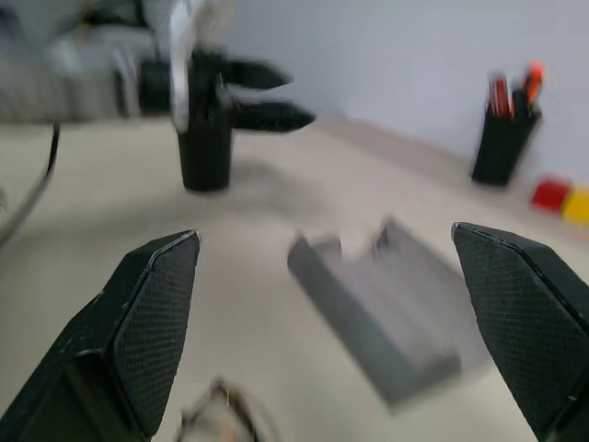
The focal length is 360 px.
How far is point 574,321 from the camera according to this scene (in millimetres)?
60

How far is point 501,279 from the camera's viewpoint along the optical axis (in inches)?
3.10

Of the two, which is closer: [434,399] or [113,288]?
[113,288]

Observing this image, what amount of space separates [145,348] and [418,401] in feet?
0.68

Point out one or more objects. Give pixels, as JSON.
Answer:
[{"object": "black cup", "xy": [204, 152]}]

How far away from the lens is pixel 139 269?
0.231 ft

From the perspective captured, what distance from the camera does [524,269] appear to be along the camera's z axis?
7.1cm

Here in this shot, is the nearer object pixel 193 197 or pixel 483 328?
pixel 483 328

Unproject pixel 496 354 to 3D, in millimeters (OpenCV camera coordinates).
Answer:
(46, 30, 81)

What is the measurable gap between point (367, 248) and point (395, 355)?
17.3 cm

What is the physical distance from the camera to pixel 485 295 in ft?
0.28

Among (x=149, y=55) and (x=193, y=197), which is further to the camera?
(x=193, y=197)

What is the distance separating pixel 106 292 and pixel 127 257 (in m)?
0.01

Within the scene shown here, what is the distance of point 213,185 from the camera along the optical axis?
45.3cm

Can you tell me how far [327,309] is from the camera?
28.0 centimetres

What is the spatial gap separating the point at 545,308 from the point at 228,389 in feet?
0.64

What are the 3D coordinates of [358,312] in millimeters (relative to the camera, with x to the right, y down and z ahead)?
(45, 62, 248)

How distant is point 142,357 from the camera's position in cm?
6.5
